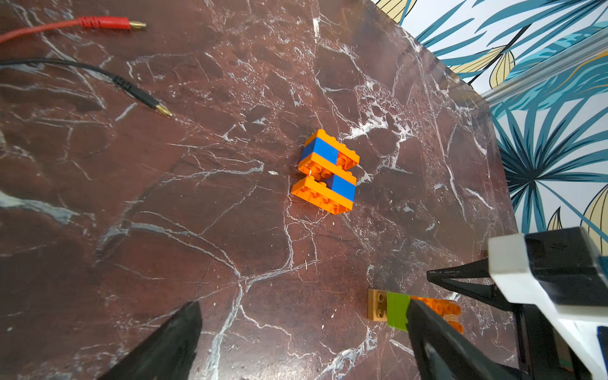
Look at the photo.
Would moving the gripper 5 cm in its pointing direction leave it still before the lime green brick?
yep

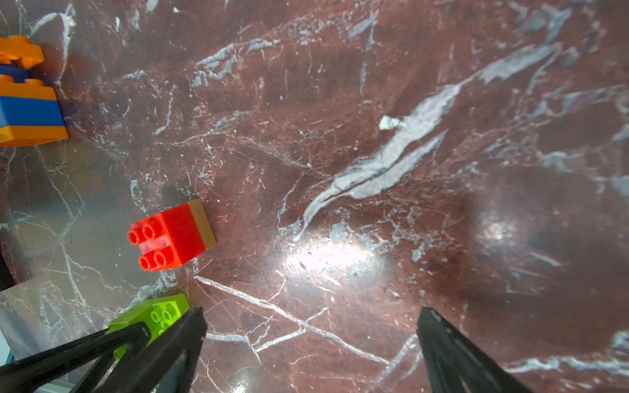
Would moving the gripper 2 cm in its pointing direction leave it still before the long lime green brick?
yep

